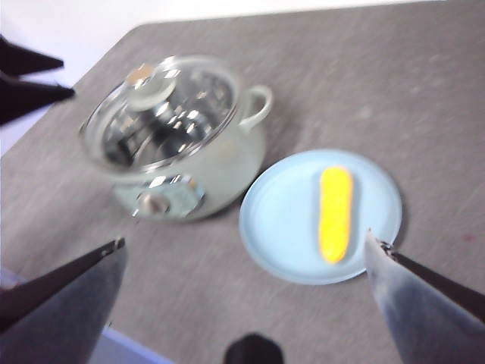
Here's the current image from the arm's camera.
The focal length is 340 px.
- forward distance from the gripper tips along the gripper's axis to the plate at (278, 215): 30.1 cm
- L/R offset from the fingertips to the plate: right 4.2 cm
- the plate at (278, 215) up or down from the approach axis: down
